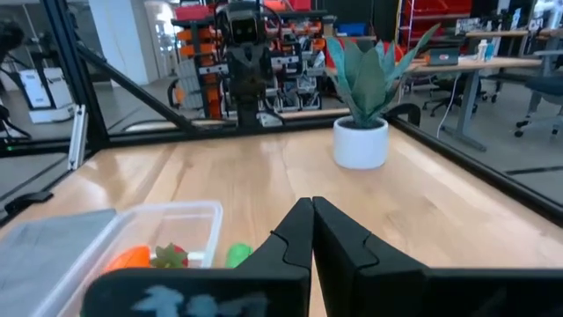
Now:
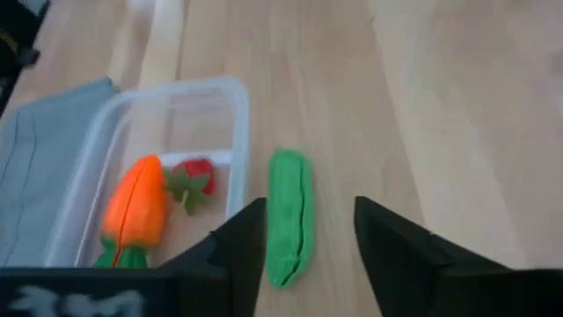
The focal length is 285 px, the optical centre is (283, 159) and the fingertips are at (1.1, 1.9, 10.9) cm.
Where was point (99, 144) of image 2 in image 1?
[106, 240]
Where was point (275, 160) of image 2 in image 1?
[233, 248]
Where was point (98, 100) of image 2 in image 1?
[107, 216]
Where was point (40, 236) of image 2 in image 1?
[26, 303]
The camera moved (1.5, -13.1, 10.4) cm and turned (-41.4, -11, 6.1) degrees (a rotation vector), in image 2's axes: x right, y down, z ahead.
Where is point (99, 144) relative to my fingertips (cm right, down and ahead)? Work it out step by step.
Match in image 1: (106, 240)
Lens distortion: small
With the camera's turn undone = (106, 240) rotated by (41.4, 11, -6.1) degrees = (168, 41)
Disparity in y = 41 - 144 = -103 px
Pixels from centre = 41 - 159 = -118 px
Depth = (focal length * move down - pixels from centre * move ahead) / disparity = (285 * (-13.1) - (-118) * 10.4) / (-103) = (-3733.5 - (-1227.2)) / (-103) = -2506.3 / (-103) = 24.3 cm
Right of the camera = (x - centre x) * depth / focal length = (99 - 283) * 24.3 / 285 = -15.7 cm
Down from the camera = (y - centre y) * depth / focal length = (144 - 159) * 24.3 / 285 = -1.3 cm
Offset = (right, down, depth) - fingertips = (-15.7, -1.3, 24.3) - (1.1, 1.9, 10.9) = (-16.8, -3.2, 13.4) cm
Between the fingers? no
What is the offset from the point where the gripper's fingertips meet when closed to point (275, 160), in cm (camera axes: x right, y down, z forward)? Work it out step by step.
Match in image 1: (233, 248)
Lens distortion: small
With the camera's turn undone = (233, 248) rotated by (41.4, 11, -6.1) degrees = (288, 34)
Disparity in y = 34 - 160 = -126 px
Pixels from centre = 34 - 159 = -125 px
Depth = (focal length * move down - pixels from centre * move ahead) / disparity = (285 * (-13.1) - (-125) * 10.4) / (-126) = (-3733.5 - (-1300)) / (-126) = -2433.5 / (-126) = 19.3 cm
Right of the camera = (x - centre x) * depth / focal length = (275 - 283) * 19.3 / 285 = -0.5 cm
Down from the camera = (y - centre y) * depth / focal length = (160 - 159) * 19.3 / 285 = 0.1 cm
Offset = (right, down, depth) - fingertips = (-0.5, 0.1, 19.3) - (1.1, 1.9, 10.9) = (-1.6, -1.8, 8.4) cm
Between the fingers? no
